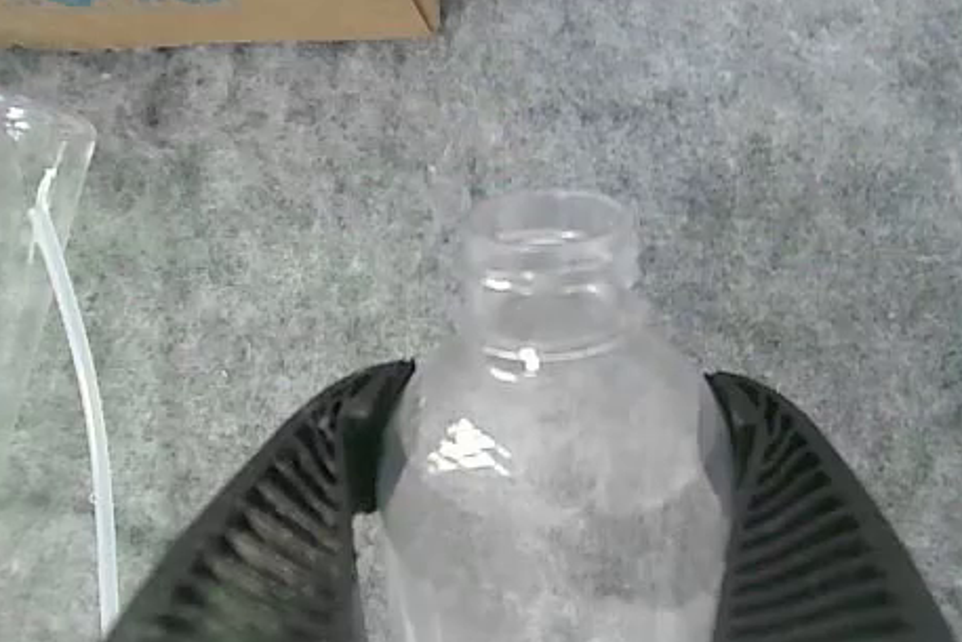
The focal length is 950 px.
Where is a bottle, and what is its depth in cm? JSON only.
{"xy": [558, 462], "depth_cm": 12.2}
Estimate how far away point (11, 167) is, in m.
0.198
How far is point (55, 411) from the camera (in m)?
0.191
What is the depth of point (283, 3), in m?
0.171
